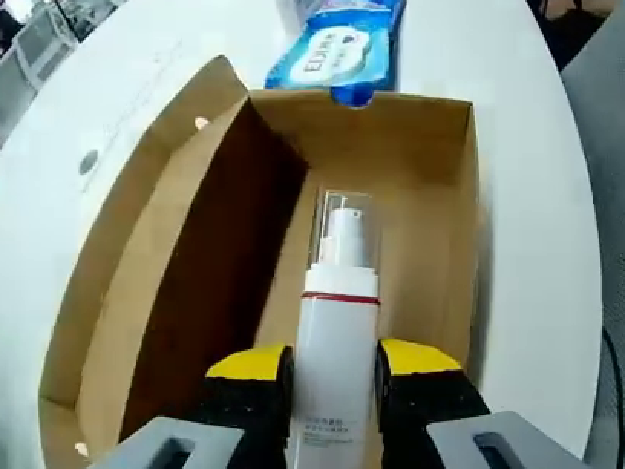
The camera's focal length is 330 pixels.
- measured depth of the point at (187, 2): 0.566 m.
- 3D dist the point at (187, 2) to the open shoe box at pixel (431, 166): 0.701 m.
- 3D distance between the point at (595, 305) and the white bottle at pixel (333, 377): 0.223 m.
- more distant: the white bottle at pixel (333, 377) or the open shoe box at pixel (431, 166): The open shoe box.
- the point at (320, 333) range from camera: 0.104 m.
- depth order the point at (296, 218) vs the point at (186, 203) - farther: The point at (296, 218).
